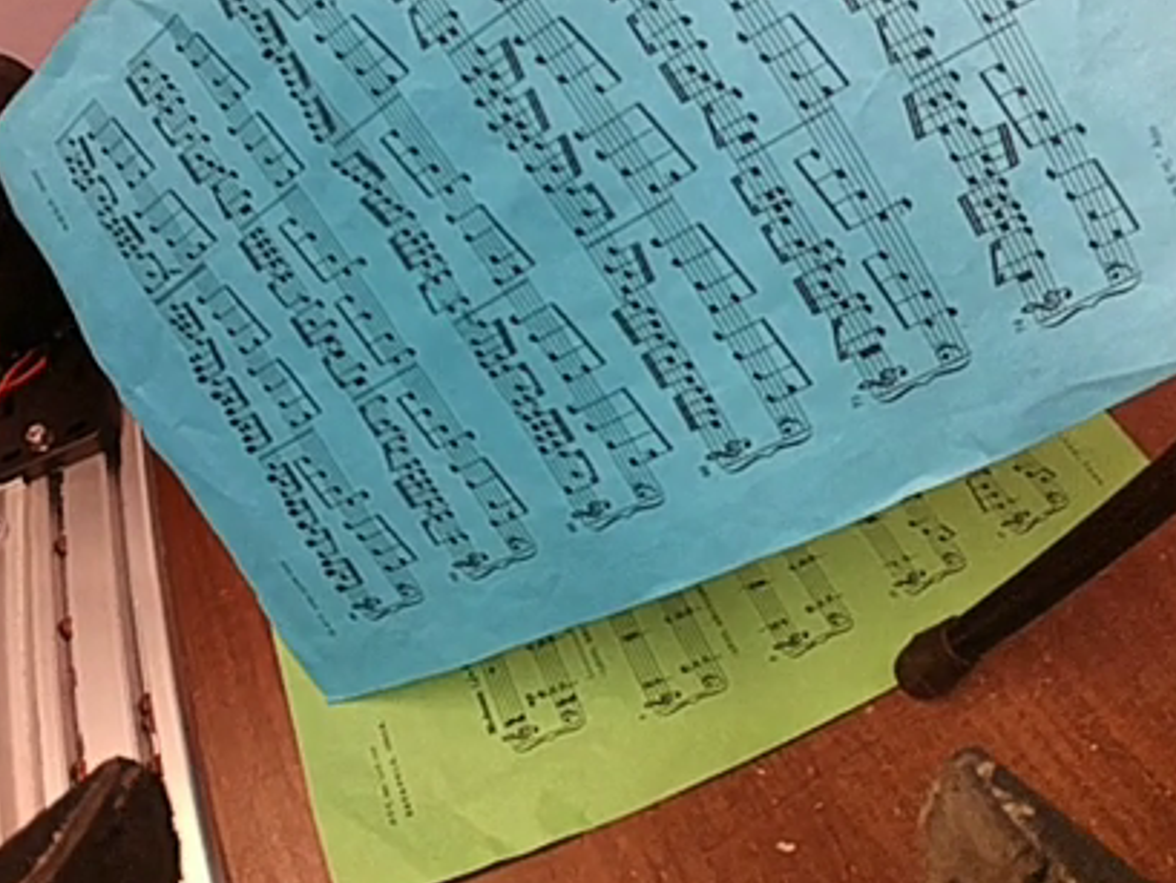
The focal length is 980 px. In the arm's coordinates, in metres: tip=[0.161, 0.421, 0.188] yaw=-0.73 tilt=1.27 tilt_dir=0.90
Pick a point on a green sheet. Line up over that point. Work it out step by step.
Green sheet: at (444, 778)
Spot straight below the gripper: below the picture
Gap right in the picture ≈ -0.063 m
Gap up in the picture ≈ 0.073 m
Picture right, in the arm's axes = (cos(yaw), sin(yaw)) = (cos(-0.73), sin(-0.73)) = (0.745, -0.667)
Picture up, in the arm's axes = (-sin(yaw), cos(yaw)) = (0.667, 0.745)
Move = gap right · picture right + gap up · picture up = -0.063 · (0.745, -0.667) + 0.073 · (0.667, 0.745) = (0.002, 0.096) m
Target = tip + move = (0.161, 0.421) + (0.002, 0.096) = (0.163, 0.517) m
Length of the move = √(0.002² + 0.096²) = 0.096 m
Lined up already (within 0.02 m)? 0.096 ≥ 0.02, so no
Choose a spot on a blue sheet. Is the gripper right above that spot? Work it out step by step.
Blue sheet: at (726, 130)
Spot straight below the gripper: below the picture
Gap right in the picture ≈ 0.038 m
Gap up in the picture ≈ 0.133 m
Picture right, in the arm's axes = (cos(yaw), sin(yaw)) = (cos(-0.73), sin(-0.73)) = (0.745, -0.667)
Picture up, in the arm's axes = (-sin(yaw), cos(yaw)) = (0.667, 0.745)
Move = gap right · picture right + gap up · picture up = 0.038 · (0.745, -0.667) + 0.133 · (0.667, 0.745) = (0.117, 0.074) m
Target = tip + move = (0.161, 0.421) + (0.117, 0.074) = (0.278, 0.495) m
Length of the move = √(0.117² + 0.074²) = 0.138 m
Lined up (within 0.02 m)? 0.138 ≥ 0.02, so no
